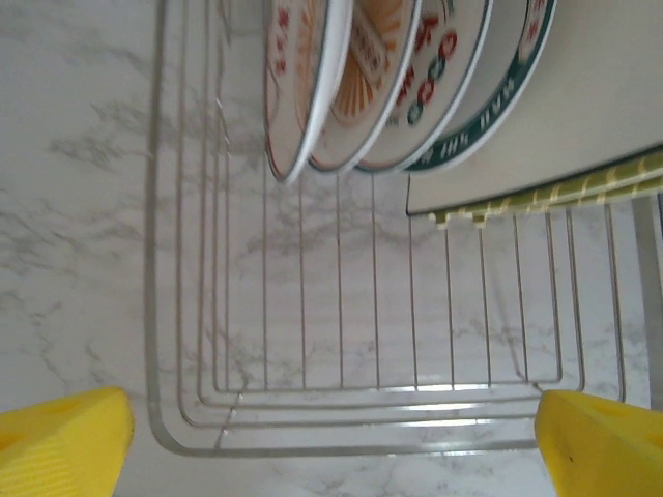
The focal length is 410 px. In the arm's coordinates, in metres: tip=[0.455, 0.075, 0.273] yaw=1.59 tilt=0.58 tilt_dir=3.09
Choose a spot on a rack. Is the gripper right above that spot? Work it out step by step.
Rack: pixel (321, 323)
Going straight down, the gripper lands at: (320, 338)
Offset right in the image: about 0.000 m
Offset up in the image: about 0.013 m
Image right, in the arm's axes = (cos(yaw), sin(yaw)) = (cos(1.59), sin(1.59)) = (-0.019, 1.000)
Image up, in the arm's axes = (-sin(yaw), cos(yaw)) = (-1.000, -0.019)
Move = offset right * image right + offset up * image up = 0.000 * (-0.019, 1.000) + 0.013 * (-1.000, -0.019) = (-0.013, 0.000) m
Target = tip + move = (0.455, 0.075) + (-0.013, 0.000) = (0.442, 0.075) m
Length of the move = sqrt((-0.013)^2 + 0.000^2) = 0.013 m
Lined up (within 0.02 m)? 0.013 < 0.02, so yes
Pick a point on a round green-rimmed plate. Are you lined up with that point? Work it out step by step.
Round green-rimmed plate: pixel (521, 23)
Going straight down, the gripper lands at: (320, 338)
Offset right in the image: about 0.113 m
Offset up in the image: about 0.187 m
Image right, in the arm's axes = (cos(yaw), sin(yaw)) = (cos(1.59), sin(1.59)) = (-0.019, 1.000)
Image up, in the arm's axes = (-sin(yaw), cos(yaw)) = (-1.000, -0.019)
Move = offset right * image right + offset up * image up = 0.113 * (-0.019, 1.000) + 0.187 * (-1.000, -0.019) = (-0.189, 0.109) m
Target = tip + move = (0.455, 0.075) + (-0.189, 0.109) = (0.266, 0.184) m
Length of the move = sqrt((-0.189)^2 + 0.109^2) = 0.218 m
Lined up (within 0.02 m)? 0.218 >= 0.02, so no
